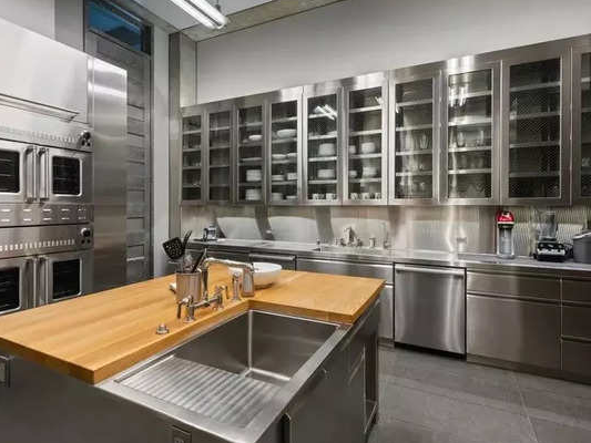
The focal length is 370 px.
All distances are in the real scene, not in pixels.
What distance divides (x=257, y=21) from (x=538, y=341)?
4404 millimetres

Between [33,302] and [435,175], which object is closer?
[33,302]

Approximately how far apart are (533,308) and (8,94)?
409 cm

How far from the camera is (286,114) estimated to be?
4149mm

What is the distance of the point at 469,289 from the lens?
10.3ft

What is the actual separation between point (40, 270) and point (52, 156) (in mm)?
848

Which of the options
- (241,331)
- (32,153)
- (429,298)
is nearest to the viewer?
(241,331)

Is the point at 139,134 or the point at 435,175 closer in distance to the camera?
the point at 435,175

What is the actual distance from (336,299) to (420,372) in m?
1.73

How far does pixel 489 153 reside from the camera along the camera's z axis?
10.9ft

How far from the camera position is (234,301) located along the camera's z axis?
1637mm

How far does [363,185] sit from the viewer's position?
386 cm

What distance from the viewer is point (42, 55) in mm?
2512

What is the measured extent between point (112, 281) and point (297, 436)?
2.74 meters

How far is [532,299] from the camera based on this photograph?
9.73 feet

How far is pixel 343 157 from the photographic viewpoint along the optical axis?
3.80 metres

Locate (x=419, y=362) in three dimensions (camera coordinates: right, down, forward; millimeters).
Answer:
(1027, 1179, 3197)

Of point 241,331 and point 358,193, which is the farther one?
point 358,193

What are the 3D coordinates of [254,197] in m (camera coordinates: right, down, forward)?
(-0.50, -0.29, 4.35)

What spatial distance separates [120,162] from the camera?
3160 millimetres

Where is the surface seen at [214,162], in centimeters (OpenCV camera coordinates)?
(-104, -76, 459)

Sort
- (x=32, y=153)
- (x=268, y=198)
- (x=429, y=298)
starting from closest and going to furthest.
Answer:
1. (x=32, y=153)
2. (x=429, y=298)
3. (x=268, y=198)

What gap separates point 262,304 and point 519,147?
274 cm
